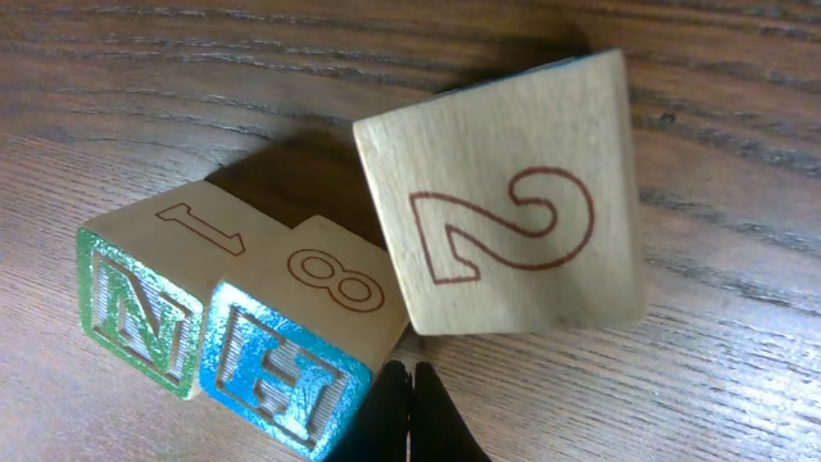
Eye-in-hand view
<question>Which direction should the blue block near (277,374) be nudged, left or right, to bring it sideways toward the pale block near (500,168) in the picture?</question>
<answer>right</answer>
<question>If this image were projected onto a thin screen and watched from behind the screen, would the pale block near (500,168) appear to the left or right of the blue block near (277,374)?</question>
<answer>left</answer>
